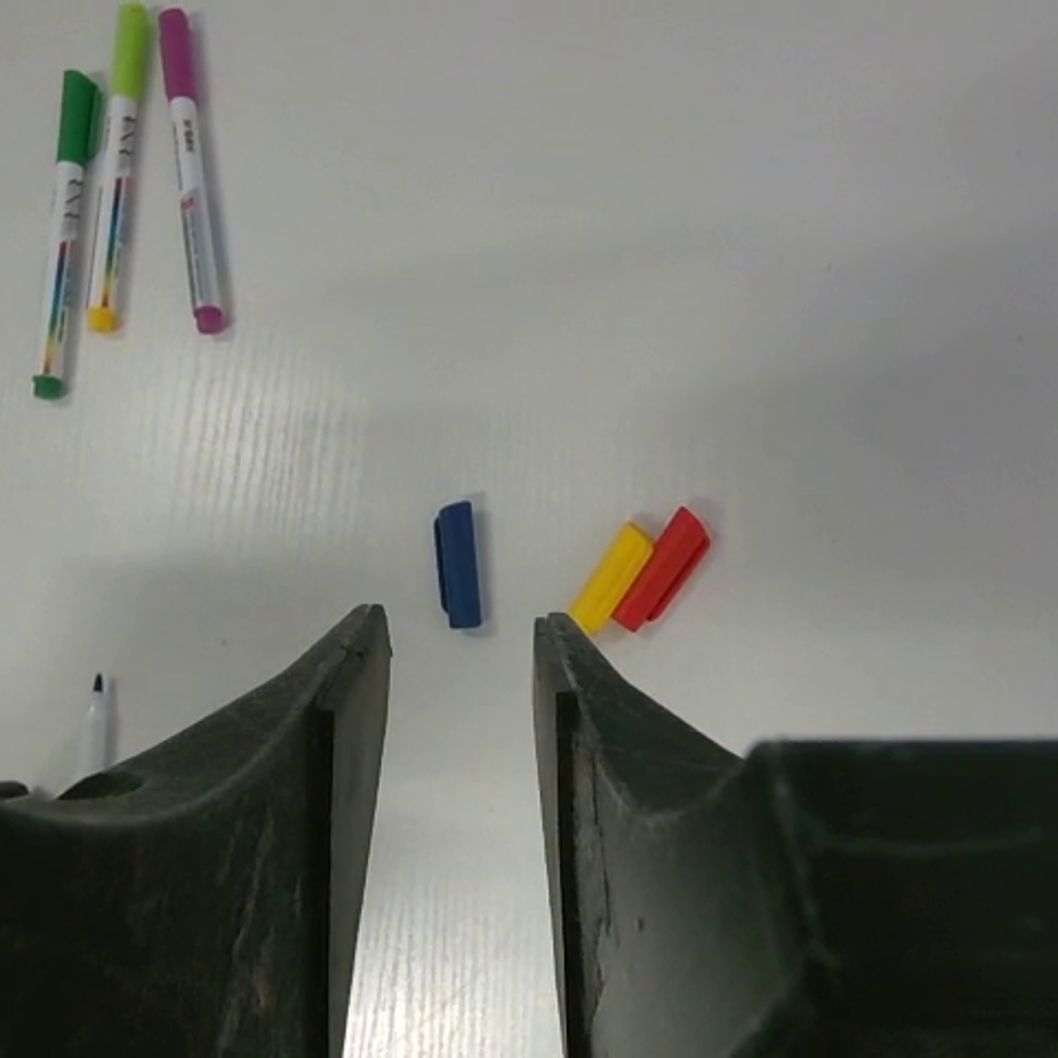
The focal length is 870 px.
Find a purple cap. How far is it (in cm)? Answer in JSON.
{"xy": [190, 166], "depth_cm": 34.0}
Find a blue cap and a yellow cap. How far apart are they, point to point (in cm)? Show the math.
Blue cap: at (459, 565), depth ≈ 28.9 cm
Yellow cap: at (611, 576), depth ≈ 27.7 cm
Offset across the image ≈ 4.9 cm
Depth offset = 28.9 - 27.7 = 1.2 cm
Distance = sqrt(offset across the image^2 + depth offset^2) = sqrt(4.9^2 + 1.2^2) = 5.0 cm
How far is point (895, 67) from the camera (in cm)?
28.8
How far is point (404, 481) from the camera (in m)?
0.306
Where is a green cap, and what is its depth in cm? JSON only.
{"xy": [78, 120], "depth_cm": 35.7}
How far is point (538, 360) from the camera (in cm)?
30.2
